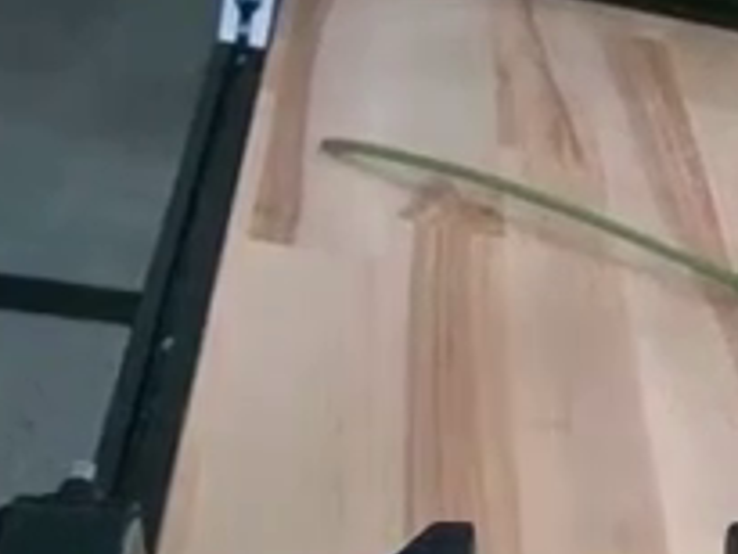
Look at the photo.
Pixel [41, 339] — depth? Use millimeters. 1484 mm, roughly.
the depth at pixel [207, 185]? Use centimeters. I'd say 42.5 cm.
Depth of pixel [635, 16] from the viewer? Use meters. About 0.592 m from the camera.
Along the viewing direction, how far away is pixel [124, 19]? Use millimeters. Close to 2098 mm.
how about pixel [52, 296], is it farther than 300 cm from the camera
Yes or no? no
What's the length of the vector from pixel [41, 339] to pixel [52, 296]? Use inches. Roughly 3.3 in.
